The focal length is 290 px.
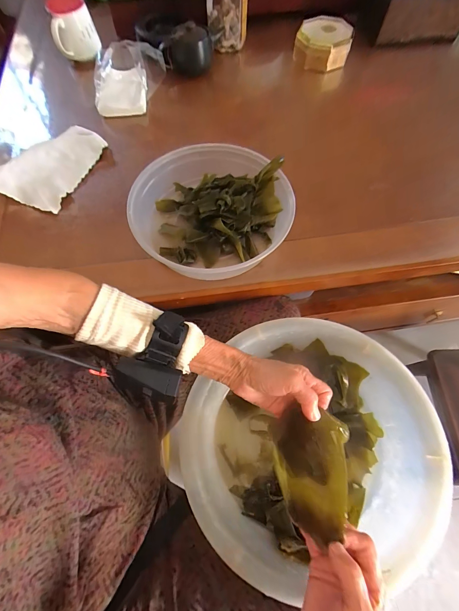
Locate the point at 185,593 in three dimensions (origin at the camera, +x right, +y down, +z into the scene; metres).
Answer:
(-0.051, 0.331, 0.322)

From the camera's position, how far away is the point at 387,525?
369mm

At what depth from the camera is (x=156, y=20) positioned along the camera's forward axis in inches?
25.83

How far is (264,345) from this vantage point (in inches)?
17.50

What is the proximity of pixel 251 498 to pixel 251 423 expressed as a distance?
10.4 centimetres

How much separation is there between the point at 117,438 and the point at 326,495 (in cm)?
24.0

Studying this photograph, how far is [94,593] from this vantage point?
0.284 metres

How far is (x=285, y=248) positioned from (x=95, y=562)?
1.518 feet

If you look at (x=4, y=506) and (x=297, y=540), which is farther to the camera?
(x=297, y=540)

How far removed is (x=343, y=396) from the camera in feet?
1.497

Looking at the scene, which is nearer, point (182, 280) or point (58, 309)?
point (58, 309)

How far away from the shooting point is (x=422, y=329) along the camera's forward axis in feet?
3.200

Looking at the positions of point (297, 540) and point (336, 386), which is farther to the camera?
point (336, 386)

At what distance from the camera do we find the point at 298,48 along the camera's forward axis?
696 mm

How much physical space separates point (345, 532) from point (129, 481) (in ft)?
0.773

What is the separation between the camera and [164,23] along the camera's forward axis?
67.7 cm

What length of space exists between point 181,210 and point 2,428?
1.159ft

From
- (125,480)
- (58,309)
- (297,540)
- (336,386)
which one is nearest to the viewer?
(58,309)

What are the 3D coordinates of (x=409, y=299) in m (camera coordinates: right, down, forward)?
(0.404, -0.011, 0.668)

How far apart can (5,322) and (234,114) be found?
0.856m

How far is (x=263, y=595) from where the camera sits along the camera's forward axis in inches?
12.37

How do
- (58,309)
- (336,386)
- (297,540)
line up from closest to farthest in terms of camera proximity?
(58,309) → (297,540) → (336,386)

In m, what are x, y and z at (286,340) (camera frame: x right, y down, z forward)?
(0.088, 0.057, 0.453)
